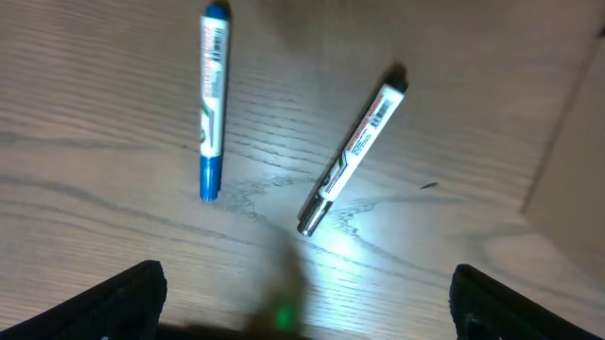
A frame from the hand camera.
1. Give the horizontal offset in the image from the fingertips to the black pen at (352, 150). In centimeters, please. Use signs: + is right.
3
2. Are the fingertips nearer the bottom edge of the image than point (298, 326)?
no
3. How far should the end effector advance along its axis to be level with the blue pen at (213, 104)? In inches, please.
5
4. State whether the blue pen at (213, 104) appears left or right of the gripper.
left
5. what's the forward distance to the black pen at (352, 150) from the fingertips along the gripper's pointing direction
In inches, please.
5
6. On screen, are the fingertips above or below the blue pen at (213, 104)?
below
